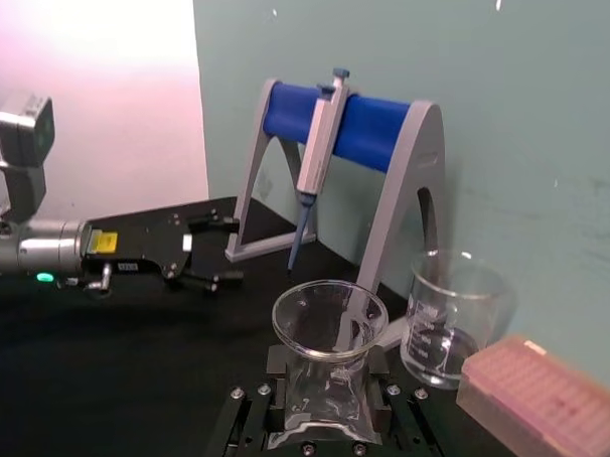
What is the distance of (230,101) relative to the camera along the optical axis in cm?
92.1

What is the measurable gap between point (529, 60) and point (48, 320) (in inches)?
23.24

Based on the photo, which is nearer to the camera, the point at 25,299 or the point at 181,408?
the point at 181,408

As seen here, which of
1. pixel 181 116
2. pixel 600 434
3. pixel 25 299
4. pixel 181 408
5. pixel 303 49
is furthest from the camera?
pixel 181 116

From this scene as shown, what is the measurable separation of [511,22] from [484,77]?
0.051 meters

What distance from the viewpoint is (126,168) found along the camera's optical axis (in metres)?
1.044

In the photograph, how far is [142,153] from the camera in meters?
1.047

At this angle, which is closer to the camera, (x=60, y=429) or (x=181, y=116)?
(x=60, y=429)

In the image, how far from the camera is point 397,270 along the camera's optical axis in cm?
55.9

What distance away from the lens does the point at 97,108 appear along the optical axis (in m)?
0.955

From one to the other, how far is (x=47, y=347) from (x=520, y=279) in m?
0.516

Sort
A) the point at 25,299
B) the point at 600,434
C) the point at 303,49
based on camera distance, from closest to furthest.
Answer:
1. the point at 600,434
2. the point at 25,299
3. the point at 303,49

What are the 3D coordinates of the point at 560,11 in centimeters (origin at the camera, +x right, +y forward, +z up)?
(21.1, 32.6, 18.0)

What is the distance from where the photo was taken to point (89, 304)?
1.673 ft

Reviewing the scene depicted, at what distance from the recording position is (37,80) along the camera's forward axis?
87.7cm

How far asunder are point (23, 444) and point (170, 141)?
86.1 cm

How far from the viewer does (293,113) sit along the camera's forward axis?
20.40 inches

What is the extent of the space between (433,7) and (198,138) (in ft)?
2.646

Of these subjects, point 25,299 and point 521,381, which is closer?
point 521,381

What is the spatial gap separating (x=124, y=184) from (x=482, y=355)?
0.974 metres

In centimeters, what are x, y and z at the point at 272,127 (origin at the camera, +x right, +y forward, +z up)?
(-4.6, 55.7, 14.1)

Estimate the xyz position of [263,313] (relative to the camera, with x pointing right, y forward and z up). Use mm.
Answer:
(-53, 505, -109)

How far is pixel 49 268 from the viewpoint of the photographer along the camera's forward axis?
14.22 inches
